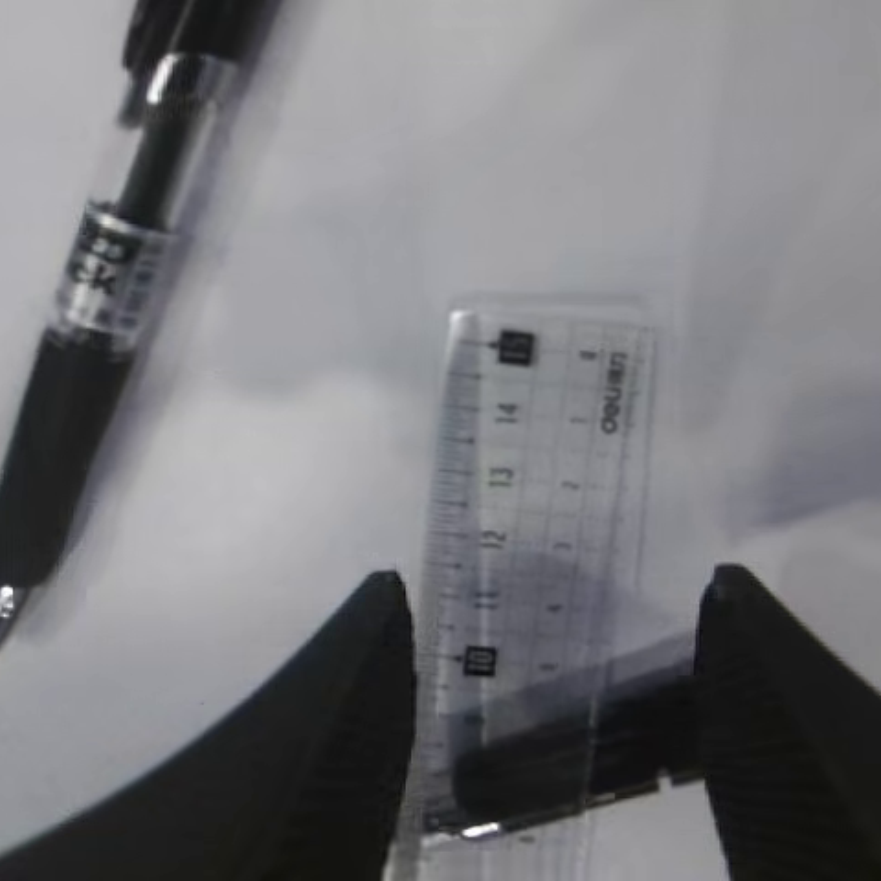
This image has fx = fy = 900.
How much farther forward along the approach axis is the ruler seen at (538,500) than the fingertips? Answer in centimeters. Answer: 2.5cm.
